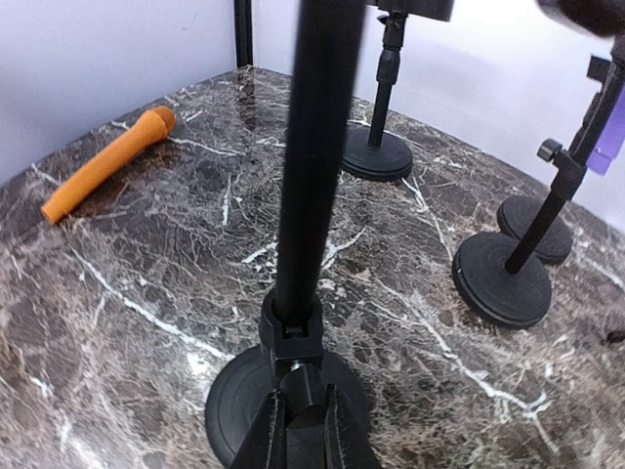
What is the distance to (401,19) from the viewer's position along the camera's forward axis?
0.961 feet

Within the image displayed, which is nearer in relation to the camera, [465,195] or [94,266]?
[94,266]

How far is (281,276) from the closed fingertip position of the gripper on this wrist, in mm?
43

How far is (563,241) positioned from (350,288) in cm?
28.0

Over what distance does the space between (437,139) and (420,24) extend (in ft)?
0.65

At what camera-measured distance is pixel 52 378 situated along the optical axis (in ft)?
0.68

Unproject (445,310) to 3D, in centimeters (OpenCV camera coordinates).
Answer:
(12.7, 6.7, 27.5)

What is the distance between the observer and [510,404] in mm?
211

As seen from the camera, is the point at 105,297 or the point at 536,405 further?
the point at 105,297

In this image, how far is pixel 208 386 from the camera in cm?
22.1

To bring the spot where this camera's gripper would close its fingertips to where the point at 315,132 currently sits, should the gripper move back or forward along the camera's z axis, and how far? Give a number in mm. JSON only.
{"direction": "back", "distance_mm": 36}

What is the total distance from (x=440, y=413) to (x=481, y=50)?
0.49m

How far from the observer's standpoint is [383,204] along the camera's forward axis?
369 millimetres

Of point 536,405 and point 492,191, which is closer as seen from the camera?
point 536,405

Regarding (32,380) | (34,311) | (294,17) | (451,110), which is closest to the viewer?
(32,380)

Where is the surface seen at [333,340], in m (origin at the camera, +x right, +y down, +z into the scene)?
(0.024, 0.082, 0.254)

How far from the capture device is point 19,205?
348 millimetres

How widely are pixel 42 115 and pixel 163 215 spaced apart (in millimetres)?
356

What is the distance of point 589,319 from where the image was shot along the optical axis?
0.26 meters

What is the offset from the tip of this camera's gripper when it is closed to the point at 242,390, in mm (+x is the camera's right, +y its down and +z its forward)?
(-41, 51, 110)

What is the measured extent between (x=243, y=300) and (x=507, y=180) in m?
0.40

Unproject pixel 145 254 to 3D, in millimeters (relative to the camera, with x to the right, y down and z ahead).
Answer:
(-155, 19, 305)

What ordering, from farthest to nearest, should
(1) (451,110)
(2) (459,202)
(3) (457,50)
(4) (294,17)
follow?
(4) (294,17) > (1) (451,110) > (3) (457,50) > (2) (459,202)

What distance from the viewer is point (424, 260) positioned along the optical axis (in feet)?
1.03

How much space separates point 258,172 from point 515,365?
13.63 inches

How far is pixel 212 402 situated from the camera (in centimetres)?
19.8

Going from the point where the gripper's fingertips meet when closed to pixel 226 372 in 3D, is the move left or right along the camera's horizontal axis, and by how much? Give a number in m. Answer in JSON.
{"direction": "left", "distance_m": 0.054}
